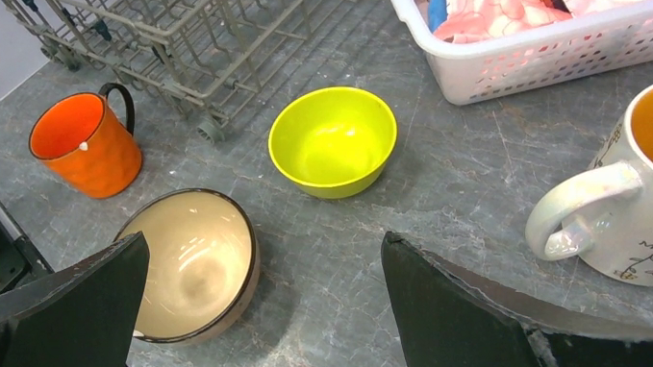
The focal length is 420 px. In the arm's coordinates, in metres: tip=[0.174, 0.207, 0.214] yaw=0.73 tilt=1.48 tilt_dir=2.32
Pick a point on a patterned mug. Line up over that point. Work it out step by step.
Patterned mug: pixel (611, 207)
Spot straight below the gripper: (338, 361)
Offset right in the picture ≈ 0.181 m
Offset up in the picture ≈ 0.061 m
Picture right, in the arm's axes = (cos(yaw), sin(yaw)) = (cos(0.73), sin(0.73)) = (0.745, 0.667)
Picture up, in the arm's axes = (-sin(yaw), cos(yaw)) = (-0.667, 0.745)
Move = offset right * picture right + offset up * picture up = 0.181 * (0.745, 0.667) + 0.061 * (-0.667, 0.745) = (0.094, 0.166) m
Target = tip + move = (0.174, 0.207) + (0.094, 0.166) = (0.268, 0.373) m
Length of the move = sqrt(0.094^2 + 0.166^2) = 0.191 m
Already lined up (within 0.02 m)? 0.191 >= 0.02, so no
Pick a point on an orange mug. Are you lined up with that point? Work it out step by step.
Orange mug: pixel (85, 163)
Spot straight below the gripper: (338, 361)
Offset right in the picture ≈ -0.225 m
Offset up in the picture ≈ 0.187 m
Picture right, in the arm's axes = (cos(yaw), sin(yaw)) = (cos(0.73), sin(0.73)) = (0.745, 0.667)
Picture up, in the arm's axes = (-sin(yaw), cos(yaw)) = (-0.667, 0.745)
Move = offset right * picture right + offset up * picture up = -0.225 * (0.745, 0.667) + 0.187 * (-0.667, 0.745) = (-0.292, -0.011) m
Target = tip + move = (0.174, 0.207) + (-0.292, -0.011) = (-0.118, 0.196) m
Length of the move = sqrt((-0.292)^2 + (-0.011)^2) = 0.292 m
Lined up (within 0.02 m)? 0.292 >= 0.02, so no
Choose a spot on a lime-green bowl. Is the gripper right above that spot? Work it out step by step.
Lime-green bowl: pixel (334, 131)
Spot straight below the gripper: (338, 361)
Offset right in the picture ≈ 0.019 m
Offset up in the picture ≈ 0.215 m
Picture right, in the arm's axes = (cos(yaw), sin(yaw)) = (cos(0.73), sin(0.73)) = (0.745, 0.667)
Picture up, in the arm's axes = (-sin(yaw), cos(yaw)) = (-0.667, 0.745)
Move = offset right * picture right + offset up * picture up = 0.019 * (0.745, 0.667) + 0.215 * (-0.667, 0.745) = (-0.129, 0.173) m
Target = tip + move = (0.174, 0.207) + (-0.129, 0.173) = (0.045, 0.380) m
Length of the move = sqrt((-0.129)^2 + 0.173^2) = 0.216 m
Lined up (within 0.02 m)? 0.216 >= 0.02, so no
